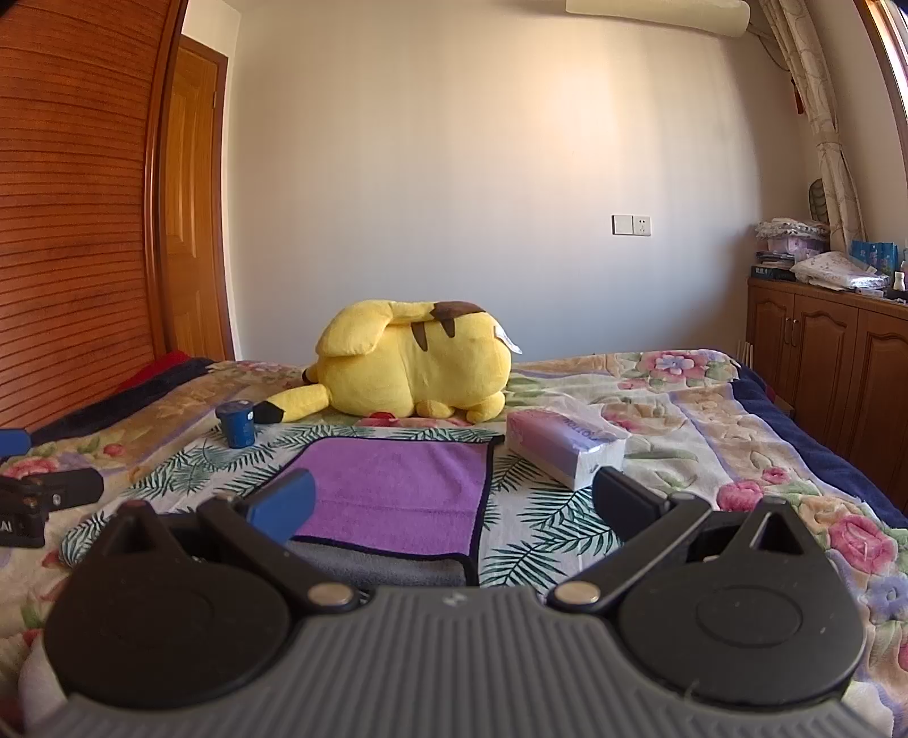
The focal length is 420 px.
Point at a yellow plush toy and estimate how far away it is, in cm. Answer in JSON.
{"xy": [433, 360], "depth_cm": 77.6}
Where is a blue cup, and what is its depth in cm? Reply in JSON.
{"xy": [234, 416], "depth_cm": 59.9}
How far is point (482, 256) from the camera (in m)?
1.716
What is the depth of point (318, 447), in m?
0.616
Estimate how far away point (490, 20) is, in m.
1.400
